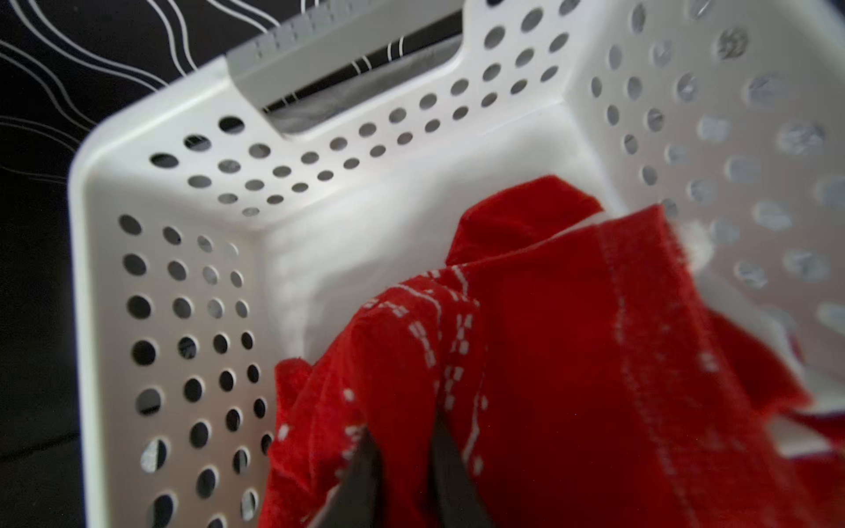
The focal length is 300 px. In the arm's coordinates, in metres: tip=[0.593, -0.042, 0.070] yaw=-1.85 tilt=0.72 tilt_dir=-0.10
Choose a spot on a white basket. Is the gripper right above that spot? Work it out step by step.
White basket: pixel (318, 250)
Going straight down, the gripper lands at: (412, 427)
Offset right in the picture ≈ -0.061 m
Offset up in the picture ≈ 0.070 m
Picture right, in the arm's axes = (cos(yaw), sin(yaw)) = (cos(-1.85), sin(-1.85)) = (-0.276, -0.961)
Picture up, in the arm's axes = (-sin(yaw), cos(yaw)) = (0.961, -0.276)
Move = offset right × picture right + offset up × picture up = -0.061 × (-0.276, -0.961) + 0.070 × (0.961, -0.276) = (0.084, 0.039) m
Target = tip + move = (0.593, -0.042) + (0.084, 0.039) = (0.677, -0.003) m
Distance to move = √(0.084² + 0.039²) = 0.093 m
Lined up (within 0.02 m)? 0.093 ≥ 0.02, so no
